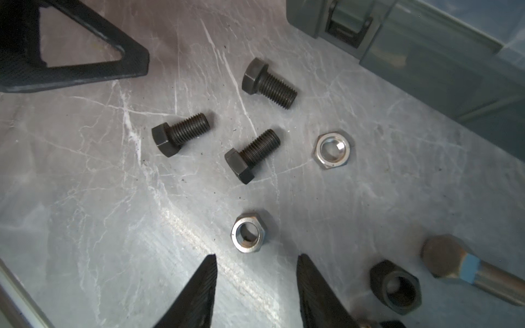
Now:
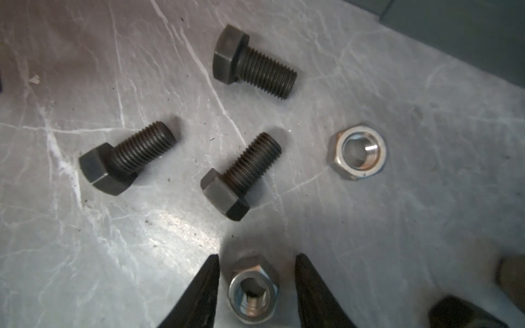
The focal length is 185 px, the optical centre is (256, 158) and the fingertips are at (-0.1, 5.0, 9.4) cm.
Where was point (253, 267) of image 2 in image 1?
[250, 217]
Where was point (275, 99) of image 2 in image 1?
[281, 108]
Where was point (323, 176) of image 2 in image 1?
[307, 165]
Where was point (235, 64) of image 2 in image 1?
[257, 82]
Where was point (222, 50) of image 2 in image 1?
[249, 73]
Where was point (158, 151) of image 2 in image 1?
[199, 133]
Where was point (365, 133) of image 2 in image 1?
[337, 137]
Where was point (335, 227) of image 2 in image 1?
[311, 201]
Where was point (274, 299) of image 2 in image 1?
[262, 239]
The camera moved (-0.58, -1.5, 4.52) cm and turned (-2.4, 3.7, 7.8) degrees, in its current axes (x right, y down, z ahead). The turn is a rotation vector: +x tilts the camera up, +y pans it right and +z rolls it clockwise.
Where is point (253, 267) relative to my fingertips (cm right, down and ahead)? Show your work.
In image 1: (250, 217)
Lens distortion: small
Without the rotation = (250, 217) rotated by (2.4, -3.7, -7.8) degrees = (246, 210)
Shift in y = 210 − 267 = -57 px
Pixels from centre = 210 − 158 = 52 px
Depth = (focal length × move down − pixels from centre × move ahead) / shift = (185 × (-1.5) − 52 × 4.52) / (-57) = (-277.5 − 235.04) / (-57) = -512.54 / (-57) = 9.0 cm
Right of the camera ≈ -0.1 cm
Down from the camera ≈ 5.0 cm
From the fingertips = (right, down, depth) − fingertips = (-0.1, 5.0, 9.0) − (-0.1, 5.0, 9.4) = (0.0, 0.0, -0.4) cm
Between the fingers? yes
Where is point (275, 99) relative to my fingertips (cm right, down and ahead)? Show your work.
In image 1: (281, 108)
Lens distortion: small
Without the rotation = (281, 108) rotated by (2.4, -3.7, -7.8) degrees = (262, 98)
Shift in x = 262 − 275 = -13 px
Pixels from centre = 262 − 256 = 6 px
Depth = (focal length × move right − pixels from centre × move ahead) / shift = (185 × (-0.58) − 6 × 4.52) / (-13) = (-107.3 − 27.12) / (-13) = -134.42 / (-13) = 10.3 cm
Right of the camera ≈ 1.0 cm
Down from the camera ≈ -3.1 cm
From the fingertips = (right, down, depth) − fingertips = (1.0, -3.1, 10.3) − (-0.1, 5.0, 9.4) = (1.1, -8.1, 0.9) cm
Between the fingers? no
